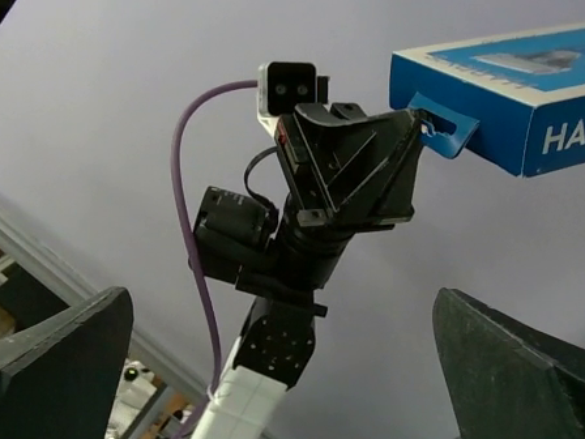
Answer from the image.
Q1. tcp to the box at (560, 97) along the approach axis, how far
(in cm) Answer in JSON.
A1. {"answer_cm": 9.2}

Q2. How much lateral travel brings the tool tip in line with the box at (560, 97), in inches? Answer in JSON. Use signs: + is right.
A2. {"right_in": 4.6}

